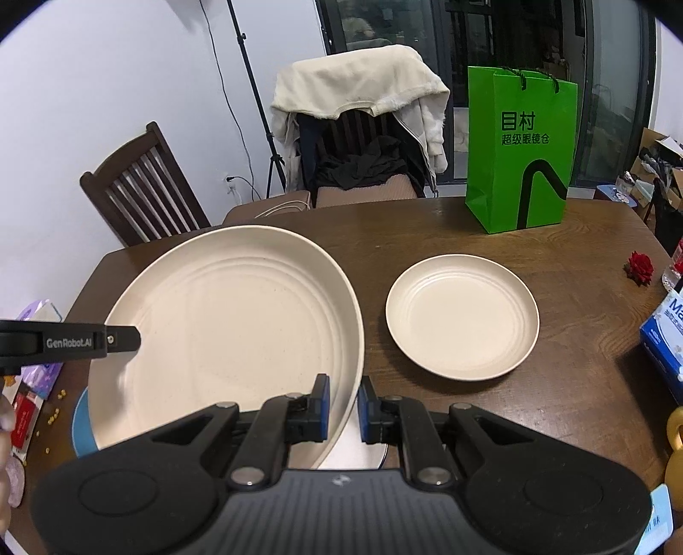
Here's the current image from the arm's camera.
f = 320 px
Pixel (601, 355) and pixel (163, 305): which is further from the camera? pixel (601, 355)
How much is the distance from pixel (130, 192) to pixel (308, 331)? 0.962 metres
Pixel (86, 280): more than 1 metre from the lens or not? no
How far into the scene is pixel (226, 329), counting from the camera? 0.185 metres
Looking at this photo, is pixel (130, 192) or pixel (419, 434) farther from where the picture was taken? pixel (130, 192)
